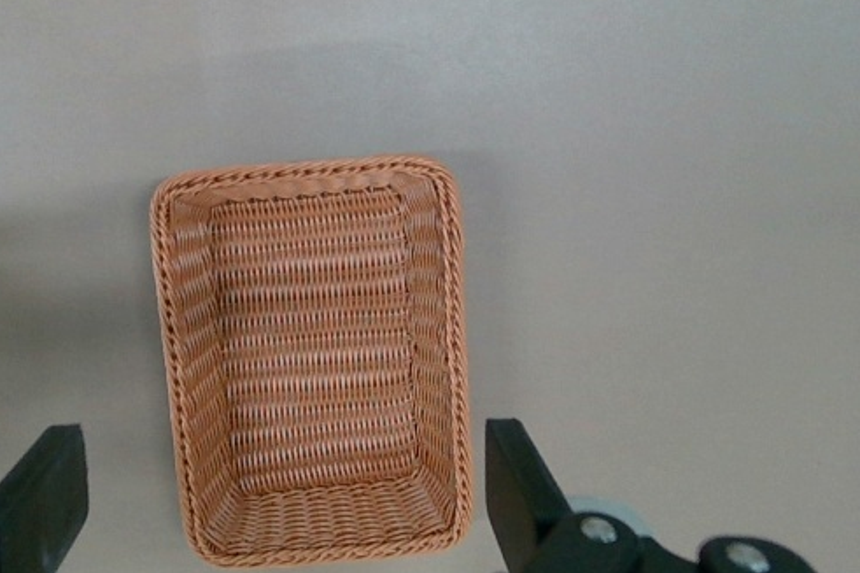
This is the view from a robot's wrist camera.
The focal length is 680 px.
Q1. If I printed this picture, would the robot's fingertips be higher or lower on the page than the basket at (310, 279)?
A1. lower

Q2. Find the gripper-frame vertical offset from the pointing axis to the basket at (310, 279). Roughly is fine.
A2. down 7 cm

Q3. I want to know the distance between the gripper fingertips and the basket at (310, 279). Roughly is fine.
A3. 43 cm

